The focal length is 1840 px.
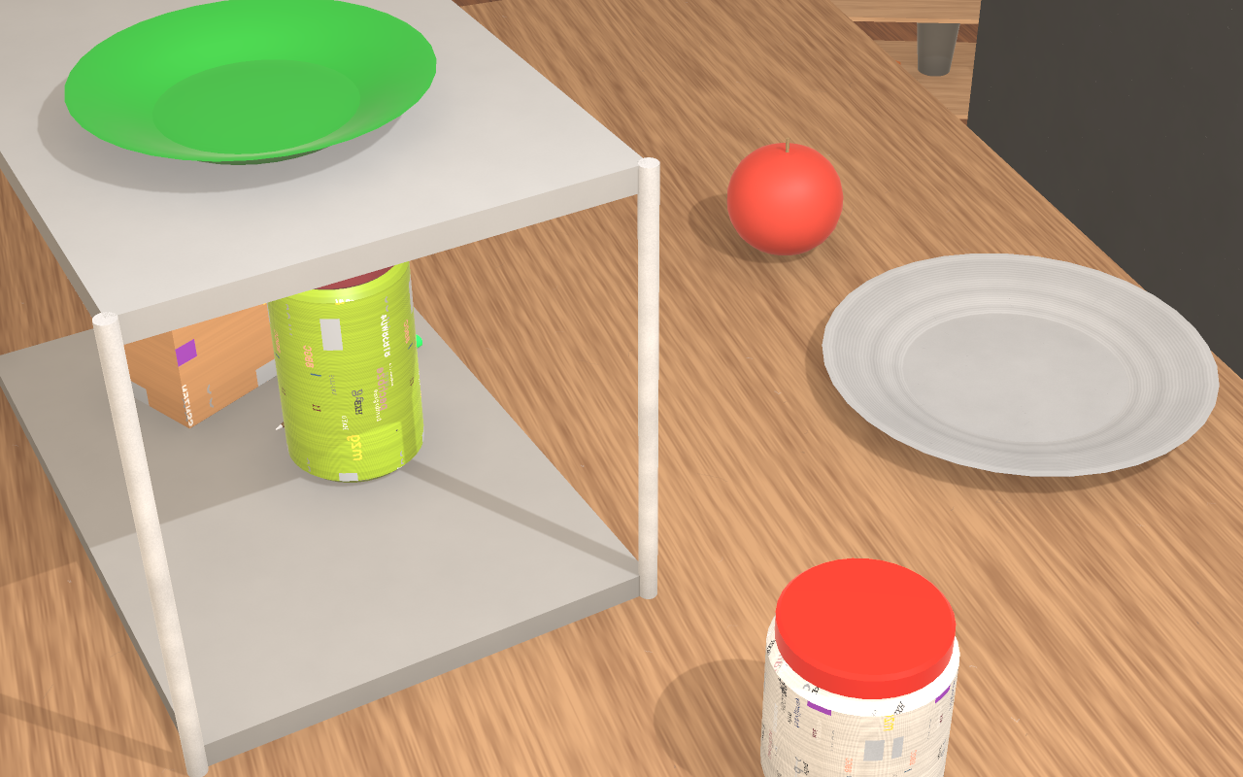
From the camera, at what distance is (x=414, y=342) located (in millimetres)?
1034

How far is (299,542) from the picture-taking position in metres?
1.013

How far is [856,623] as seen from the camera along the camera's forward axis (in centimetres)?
83.3

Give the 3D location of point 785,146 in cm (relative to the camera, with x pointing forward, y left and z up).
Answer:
(125.6, -11.2, 16.5)

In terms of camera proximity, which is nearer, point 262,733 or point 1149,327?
point 262,733

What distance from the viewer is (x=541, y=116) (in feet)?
2.897

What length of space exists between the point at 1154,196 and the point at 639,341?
0.849 meters

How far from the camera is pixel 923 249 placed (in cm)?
128.5

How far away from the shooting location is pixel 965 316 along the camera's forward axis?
1209 mm

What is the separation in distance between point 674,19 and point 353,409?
692 mm

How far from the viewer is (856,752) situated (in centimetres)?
82.7

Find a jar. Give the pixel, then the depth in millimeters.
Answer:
[350,376], 1005 millimeters

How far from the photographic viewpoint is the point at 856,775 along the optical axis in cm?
83.6

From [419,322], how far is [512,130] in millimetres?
336

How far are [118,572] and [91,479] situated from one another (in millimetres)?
87

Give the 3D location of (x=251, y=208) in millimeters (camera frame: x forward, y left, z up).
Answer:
(814, 164, 80)

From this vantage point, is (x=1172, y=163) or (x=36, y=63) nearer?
(x=36, y=63)

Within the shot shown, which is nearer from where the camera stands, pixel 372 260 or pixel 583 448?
pixel 372 260
